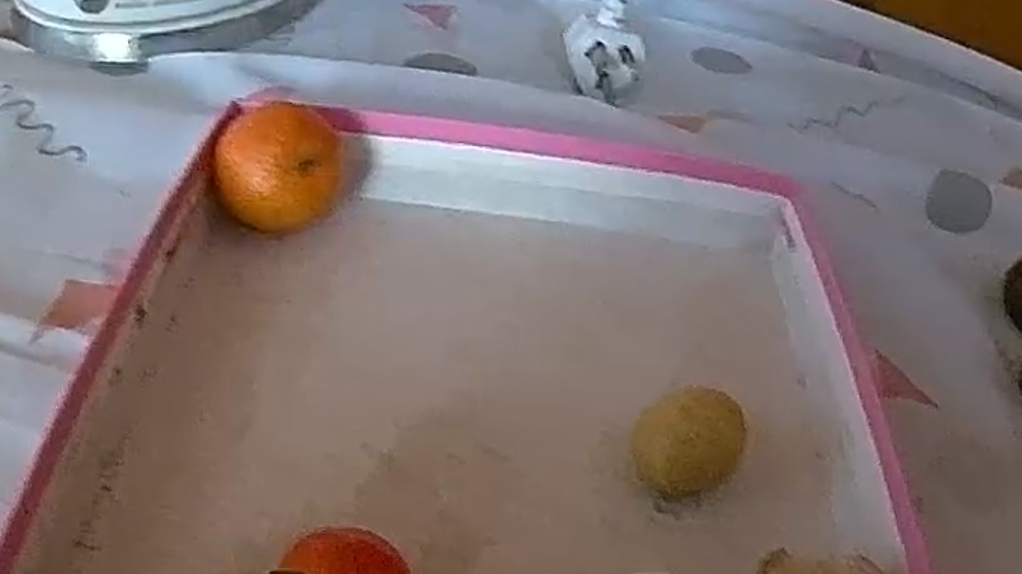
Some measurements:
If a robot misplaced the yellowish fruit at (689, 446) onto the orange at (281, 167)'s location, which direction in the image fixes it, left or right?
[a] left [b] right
b
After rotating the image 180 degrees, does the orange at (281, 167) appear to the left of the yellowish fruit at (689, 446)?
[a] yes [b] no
b
